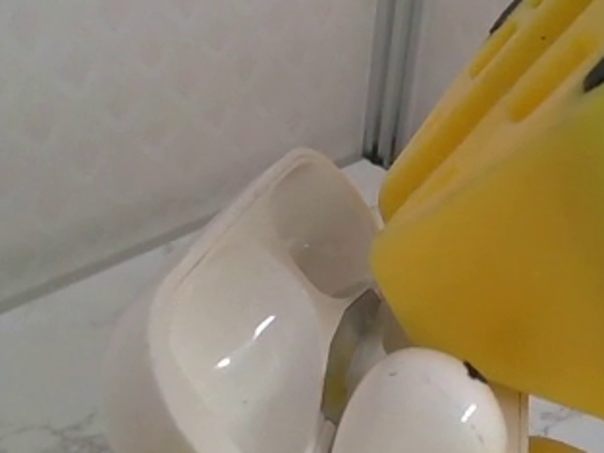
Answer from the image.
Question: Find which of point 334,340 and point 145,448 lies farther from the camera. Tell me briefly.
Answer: Depth comparison of point 334,340 and point 145,448: the farther is point 334,340.

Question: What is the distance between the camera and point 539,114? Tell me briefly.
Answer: Point 539,114 has a depth from the camera of 0.060 m.

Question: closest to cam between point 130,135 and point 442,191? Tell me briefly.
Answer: Of point 130,135 and point 442,191, the lower depth value goes to point 442,191.

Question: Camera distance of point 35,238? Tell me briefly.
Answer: In this image, the depth of point 35,238 is roughly 0.607 m.

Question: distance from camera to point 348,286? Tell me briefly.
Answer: The distance between the lens and point 348,286 is 0.092 m.

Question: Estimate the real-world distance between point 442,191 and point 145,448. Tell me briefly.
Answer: The estimated distance from point 145,448 to point 442,191 is 0.034 m.

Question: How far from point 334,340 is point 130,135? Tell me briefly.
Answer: Point 130,135 and point 334,340 are 0.567 m apart.

